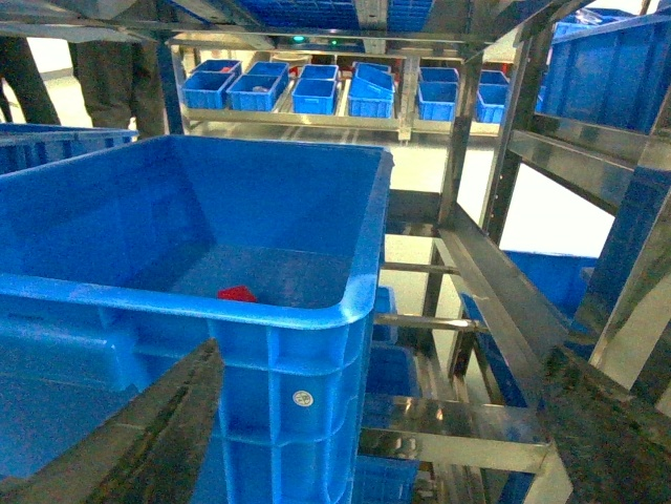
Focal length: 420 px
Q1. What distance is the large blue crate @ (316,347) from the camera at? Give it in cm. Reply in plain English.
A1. The camera sees the large blue crate @ (316,347) at a depth of 19.3 cm.

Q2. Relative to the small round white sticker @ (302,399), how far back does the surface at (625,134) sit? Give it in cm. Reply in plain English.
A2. The depth of the surface at (625,134) minus the depth of the small round white sticker @ (302,399) comes out to 35.6 cm.

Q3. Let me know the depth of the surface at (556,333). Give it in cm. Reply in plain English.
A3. The camera is separated from the surface at (556,333) by 45.3 cm.

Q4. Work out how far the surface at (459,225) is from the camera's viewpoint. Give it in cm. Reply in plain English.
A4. The surface at (459,225) has a depth from the camera of 92.8 cm.

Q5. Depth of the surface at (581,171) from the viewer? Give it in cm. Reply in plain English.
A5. The camera is separated from the surface at (581,171) by 59.1 cm.

